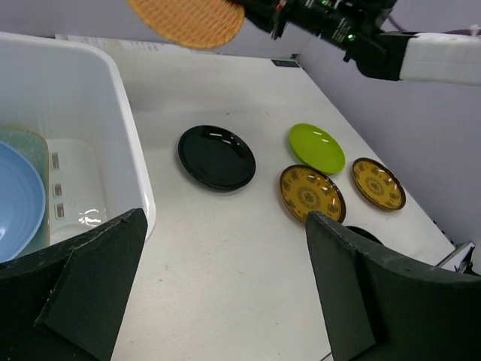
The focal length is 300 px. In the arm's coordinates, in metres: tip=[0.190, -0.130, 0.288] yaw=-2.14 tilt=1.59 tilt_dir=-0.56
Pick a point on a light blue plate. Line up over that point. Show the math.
Light blue plate: at (22, 191)
Going straight down, the gripper lands at: (139, 338)
Offset right in the image ≈ -0.173 m
Offset up in the image ≈ 0.131 m
Image right, in the arm's axes = (cos(yaw), sin(yaw)) = (cos(-2.14), sin(-2.14)) = (-0.539, -0.842)
Image up, in the arm's axes = (-sin(yaw), cos(yaw)) = (0.842, -0.539)
Move = offset right × image right + offset up × image up = -0.173 × (-0.539, -0.842) + 0.131 × (0.842, -0.539) = (0.204, 0.075) m
Goal = tip + move = (0.190, -0.130) + (0.204, 0.075) = (0.394, -0.055) m
Length of the move = √(0.204² + 0.075²) = 0.217 m
Lined up to begin with (within 0.02 m)? 0.217 ≥ 0.02, so no
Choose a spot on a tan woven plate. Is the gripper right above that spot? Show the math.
Tan woven plate: at (196, 24)
Going straight down, the gripper lands at: (139, 338)
Offset right in the image ≈ -0.031 m (as if seen from straight overhead; perspective puts the point's pixel right of the landing spot)
Offset up in the image ≈ 0.353 m
Image right, in the arm's axes = (cos(yaw), sin(yaw)) = (cos(-2.14), sin(-2.14)) = (-0.539, -0.842)
Image up, in the arm's axes = (-sin(yaw), cos(yaw)) = (0.842, -0.539)
Move = offset right × image right + offset up × image up = -0.031 × (-0.539, -0.842) + 0.353 × (0.842, -0.539) = (0.314, -0.164) m
Goal = tip + move = (0.190, -0.130) + (0.314, -0.164) = (0.504, -0.294) m
Length of the move = √(0.314² + (-0.164)²) = 0.354 m
Lined up (within 0.02 m)? 0.354 ≥ 0.02, so no
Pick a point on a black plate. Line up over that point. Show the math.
Black plate: at (214, 156)
Going straight down, the gripper lands at: (139, 338)
Offset right in the image ≈ 0.068 m
Offset up in the image ≈ 0.314 m
Image right, in the arm's axes = (cos(yaw), sin(yaw)) = (cos(-2.14), sin(-2.14)) = (-0.539, -0.842)
Image up, in the arm's axes = (-sin(yaw), cos(yaw)) = (0.842, -0.539)
Move = offset right × image right + offset up × image up = 0.068 × (-0.539, -0.842) + 0.314 × (0.842, -0.539) = (0.228, -0.227) m
Goal = tip + move = (0.190, -0.130) + (0.228, -0.227) = (0.418, -0.357) m
Length of the move = √(0.228² + (-0.227)²) = 0.322 m
Lined up to begin with (within 0.02 m)? 0.322 ≥ 0.02, so no
